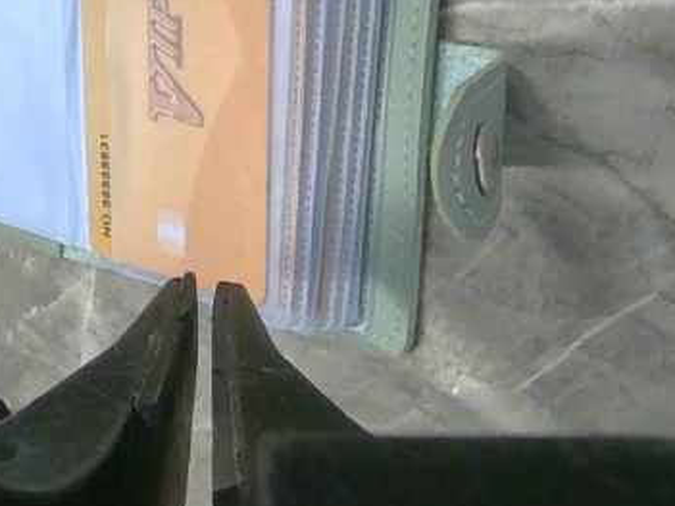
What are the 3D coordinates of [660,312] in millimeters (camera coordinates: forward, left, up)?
(147, -53, -10)

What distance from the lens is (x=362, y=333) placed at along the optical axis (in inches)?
6.90

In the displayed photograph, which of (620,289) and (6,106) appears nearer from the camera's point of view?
(620,289)

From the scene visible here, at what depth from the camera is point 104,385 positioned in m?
0.09

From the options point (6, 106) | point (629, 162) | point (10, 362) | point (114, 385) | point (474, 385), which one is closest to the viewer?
point (114, 385)

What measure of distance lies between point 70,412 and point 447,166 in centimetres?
6.0

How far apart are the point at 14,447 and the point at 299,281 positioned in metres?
0.10

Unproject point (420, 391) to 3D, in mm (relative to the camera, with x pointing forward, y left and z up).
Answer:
(175, -16, -28)

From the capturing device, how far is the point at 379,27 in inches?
5.99

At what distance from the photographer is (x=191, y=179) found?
172mm

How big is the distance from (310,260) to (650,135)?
64mm

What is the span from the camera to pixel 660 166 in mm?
141

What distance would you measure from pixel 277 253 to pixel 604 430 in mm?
67

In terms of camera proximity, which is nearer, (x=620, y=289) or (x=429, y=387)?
(x=620, y=289)

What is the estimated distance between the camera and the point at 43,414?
84 mm

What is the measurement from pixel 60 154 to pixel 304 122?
0.08 meters

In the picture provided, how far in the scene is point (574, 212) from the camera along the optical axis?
150 millimetres

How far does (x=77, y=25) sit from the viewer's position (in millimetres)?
188

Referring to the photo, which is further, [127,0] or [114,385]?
[127,0]

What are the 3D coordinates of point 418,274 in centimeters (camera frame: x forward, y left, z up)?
(16.6, -1.5, -0.4)

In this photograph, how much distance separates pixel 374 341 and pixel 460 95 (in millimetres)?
69

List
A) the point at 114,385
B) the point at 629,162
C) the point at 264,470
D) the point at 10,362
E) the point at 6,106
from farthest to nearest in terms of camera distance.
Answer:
the point at 10,362, the point at 6,106, the point at 629,162, the point at 114,385, the point at 264,470

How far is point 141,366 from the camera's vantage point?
0.327ft
